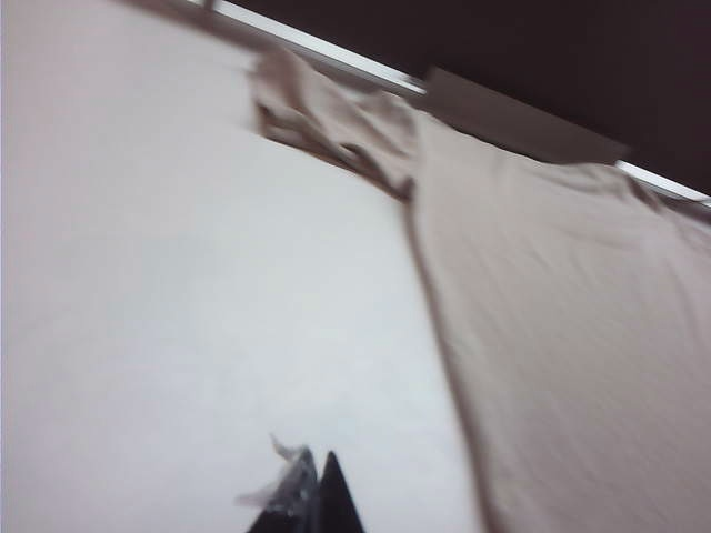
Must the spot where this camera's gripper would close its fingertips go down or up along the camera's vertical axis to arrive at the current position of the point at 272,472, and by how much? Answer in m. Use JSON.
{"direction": "down", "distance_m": 0.053}

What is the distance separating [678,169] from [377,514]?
0.912 m

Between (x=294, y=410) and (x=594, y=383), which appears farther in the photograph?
(x=594, y=383)

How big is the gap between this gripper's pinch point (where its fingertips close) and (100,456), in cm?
14.9

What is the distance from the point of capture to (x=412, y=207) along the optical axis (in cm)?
46.9

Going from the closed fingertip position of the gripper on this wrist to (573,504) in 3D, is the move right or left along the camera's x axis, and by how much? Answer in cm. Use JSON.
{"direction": "right", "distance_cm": 12.4}

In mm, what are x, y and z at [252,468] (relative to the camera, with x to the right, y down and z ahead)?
(-49, 88, 223)

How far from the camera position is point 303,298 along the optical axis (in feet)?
1.048

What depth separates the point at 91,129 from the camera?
1.214ft

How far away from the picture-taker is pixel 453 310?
1.221 feet

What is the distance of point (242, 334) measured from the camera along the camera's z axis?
27.8 cm

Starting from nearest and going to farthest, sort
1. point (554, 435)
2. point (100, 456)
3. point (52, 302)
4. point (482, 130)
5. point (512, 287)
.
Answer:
point (100, 456)
point (52, 302)
point (554, 435)
point (512, 287)
point (482, 130)

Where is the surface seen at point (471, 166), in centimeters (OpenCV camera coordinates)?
(13.0, -12.4, 61.4)

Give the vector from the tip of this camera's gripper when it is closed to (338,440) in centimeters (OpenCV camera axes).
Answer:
(-0.4, 4.8, 15.6)

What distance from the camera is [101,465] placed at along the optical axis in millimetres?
200

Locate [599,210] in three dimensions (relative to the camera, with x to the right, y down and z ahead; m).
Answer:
(0.310, -0.076, 0.671)

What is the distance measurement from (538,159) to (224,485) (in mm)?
711

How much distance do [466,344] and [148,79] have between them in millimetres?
367

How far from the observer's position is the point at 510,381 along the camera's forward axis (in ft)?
1.105

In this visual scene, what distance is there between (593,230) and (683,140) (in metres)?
0.401

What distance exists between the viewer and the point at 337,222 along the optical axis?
0.404 meters

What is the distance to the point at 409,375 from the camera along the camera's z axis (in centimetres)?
30.4

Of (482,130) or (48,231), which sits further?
(482,130)

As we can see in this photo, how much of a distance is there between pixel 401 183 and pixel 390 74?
0.318 metres

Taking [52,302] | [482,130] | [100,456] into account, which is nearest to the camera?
[100,456]

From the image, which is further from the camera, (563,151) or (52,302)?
(563,151)

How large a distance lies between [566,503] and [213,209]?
286 mm
